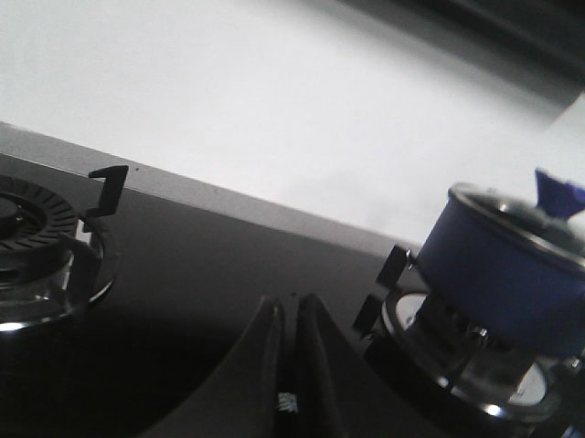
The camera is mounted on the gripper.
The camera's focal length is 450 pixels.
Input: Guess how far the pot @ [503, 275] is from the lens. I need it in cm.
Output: About 34.9 centimeters.
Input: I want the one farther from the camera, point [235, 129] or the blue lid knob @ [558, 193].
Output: Point [235, 129] is farther.
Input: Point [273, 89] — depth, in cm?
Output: The camera is 56.6 centimeters from point [273, 89].
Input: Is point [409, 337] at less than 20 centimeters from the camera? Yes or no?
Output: no
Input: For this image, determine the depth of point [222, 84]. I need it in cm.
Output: Roughly 55.0 centimeters from the viewpoint.
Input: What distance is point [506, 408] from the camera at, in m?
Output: 0.374 meters.
